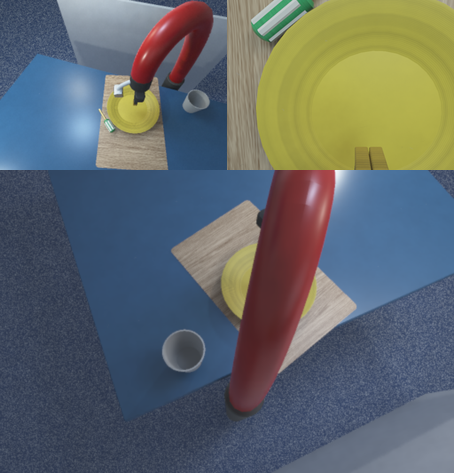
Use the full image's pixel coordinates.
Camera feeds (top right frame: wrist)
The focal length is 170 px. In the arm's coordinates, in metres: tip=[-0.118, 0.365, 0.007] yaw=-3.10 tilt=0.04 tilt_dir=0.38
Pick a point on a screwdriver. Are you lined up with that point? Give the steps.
Screwdriver: pixel (285, 11)
Spot straight below the gripper: (364, 117)
Gap right in the picture ≈ -0.072 m
Gap up in the picture ≈ 0.105 m
Picture right, in the arm's axes = (cos(yaw), sin(yaw)) = (cos(-3.10), sin(-3.10)) = (-0.999, -0.042)
Picture up, in the arm's axes = (-sin(yaw), cos(yaw)) = (0.042, -0.999)
Move = gap right × picture right + gap up × picture up = -0.072 × (-0.999, -0.042) + 0.105 × (0.042, -0.999) = (0.076, -0.102) m
Target = tip + move = (-0.118, 0.365) + (0.076, -0.102) = (-0.042, 0.263) m
Length of the move = √(0.076² + (-0.102)²) = 0.127 m
Lined up (within 0.02 m)? 0.127 ≥ 0.02, so no
